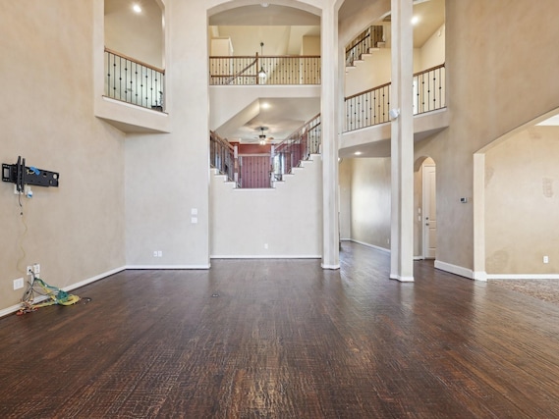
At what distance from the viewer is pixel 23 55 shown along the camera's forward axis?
11.6 ft

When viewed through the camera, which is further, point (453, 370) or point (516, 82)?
point (516, 82)

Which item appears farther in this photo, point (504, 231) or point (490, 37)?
point (504, 231)

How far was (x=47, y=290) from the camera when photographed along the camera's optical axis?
3847 mm

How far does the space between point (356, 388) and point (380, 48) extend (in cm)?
961

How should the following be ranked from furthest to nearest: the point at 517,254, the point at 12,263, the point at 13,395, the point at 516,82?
the point at 517,254, the point at 516,82, the point at 12,263, the point at 13,395

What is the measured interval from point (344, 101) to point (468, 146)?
356cm

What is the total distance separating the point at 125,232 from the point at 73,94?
290 centimetres

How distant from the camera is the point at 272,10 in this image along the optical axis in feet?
23.8

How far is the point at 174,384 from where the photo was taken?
79.0 inches

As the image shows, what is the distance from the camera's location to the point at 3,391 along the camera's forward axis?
190cm

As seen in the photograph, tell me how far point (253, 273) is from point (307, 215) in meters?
2.49

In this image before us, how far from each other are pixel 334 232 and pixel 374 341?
365 centimetres

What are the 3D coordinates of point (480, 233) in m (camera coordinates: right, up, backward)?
(3.71, -0.44, -5.36)

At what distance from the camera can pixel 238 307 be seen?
12.0 feet

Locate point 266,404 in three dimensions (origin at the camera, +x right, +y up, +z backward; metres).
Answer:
(-0.09, -1.27, -1.81)

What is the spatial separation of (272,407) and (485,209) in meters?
5.93

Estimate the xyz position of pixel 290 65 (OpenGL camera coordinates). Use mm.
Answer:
(413, 5894, -11453)

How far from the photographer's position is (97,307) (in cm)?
364

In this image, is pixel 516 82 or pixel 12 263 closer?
pixel 12 263

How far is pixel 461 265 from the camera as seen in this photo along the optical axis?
5.66 m

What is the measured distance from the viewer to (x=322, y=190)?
262 inches

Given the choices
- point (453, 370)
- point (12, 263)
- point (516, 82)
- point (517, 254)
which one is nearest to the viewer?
point (453, 370)
